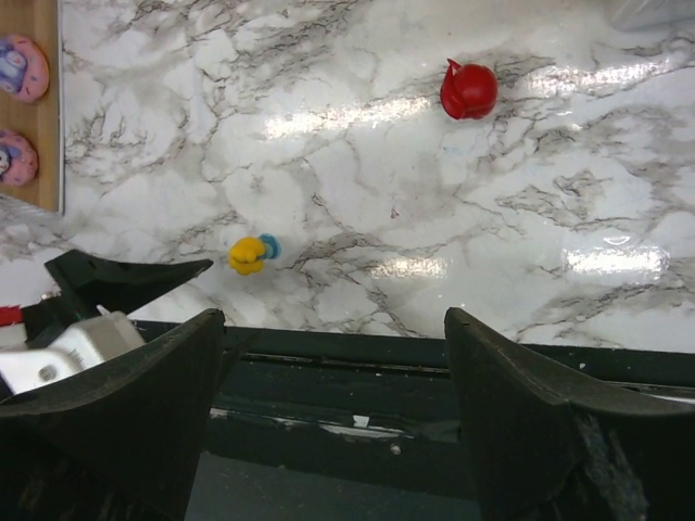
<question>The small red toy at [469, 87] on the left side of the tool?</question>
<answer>Nope.</answer>
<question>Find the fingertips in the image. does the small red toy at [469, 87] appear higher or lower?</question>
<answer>The small red toy at [469, 87] is higher in the image.</answer>
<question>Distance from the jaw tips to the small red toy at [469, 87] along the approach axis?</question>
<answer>Looks like 17.4cm.</answer>
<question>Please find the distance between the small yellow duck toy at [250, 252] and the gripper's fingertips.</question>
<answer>The gap is 22.2cm.</answer>
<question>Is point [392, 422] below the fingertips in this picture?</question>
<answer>Yep.</answer>
